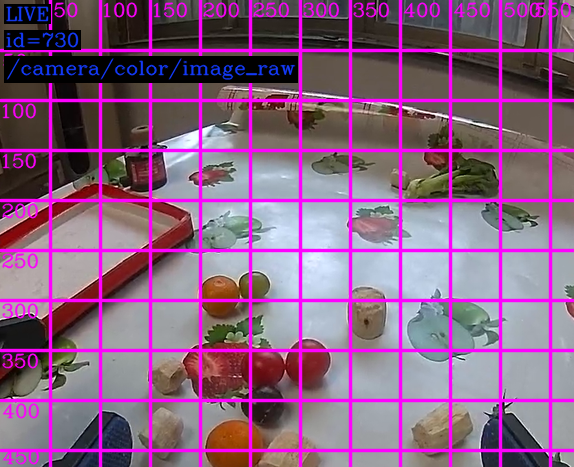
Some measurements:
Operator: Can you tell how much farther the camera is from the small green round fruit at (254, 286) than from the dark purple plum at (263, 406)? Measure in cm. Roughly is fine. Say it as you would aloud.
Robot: eleven centimetres
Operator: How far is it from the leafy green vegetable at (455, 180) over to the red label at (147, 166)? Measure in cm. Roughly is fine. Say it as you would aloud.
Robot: forty-three centimetres
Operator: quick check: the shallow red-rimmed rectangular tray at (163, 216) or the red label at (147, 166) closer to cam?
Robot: the shallow red-rimmed rectangular tray
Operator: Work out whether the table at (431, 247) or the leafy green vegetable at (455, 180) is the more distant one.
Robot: the leafy green vegetable
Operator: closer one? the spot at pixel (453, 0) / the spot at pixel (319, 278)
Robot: the spot at pixel (319, 278)
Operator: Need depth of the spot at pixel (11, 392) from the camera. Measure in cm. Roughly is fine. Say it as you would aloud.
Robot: twenty-eight centimetres
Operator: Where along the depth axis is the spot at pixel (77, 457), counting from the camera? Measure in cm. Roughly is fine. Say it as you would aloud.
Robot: eight centimetres
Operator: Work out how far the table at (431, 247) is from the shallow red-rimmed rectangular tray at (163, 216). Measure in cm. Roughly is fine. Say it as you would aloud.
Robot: thirty-one centimetres
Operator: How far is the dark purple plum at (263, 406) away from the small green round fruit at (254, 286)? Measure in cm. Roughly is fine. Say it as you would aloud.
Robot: thirteen centimetres
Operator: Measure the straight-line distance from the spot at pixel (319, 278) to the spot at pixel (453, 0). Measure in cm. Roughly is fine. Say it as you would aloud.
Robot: one hundred forty-one centimetres
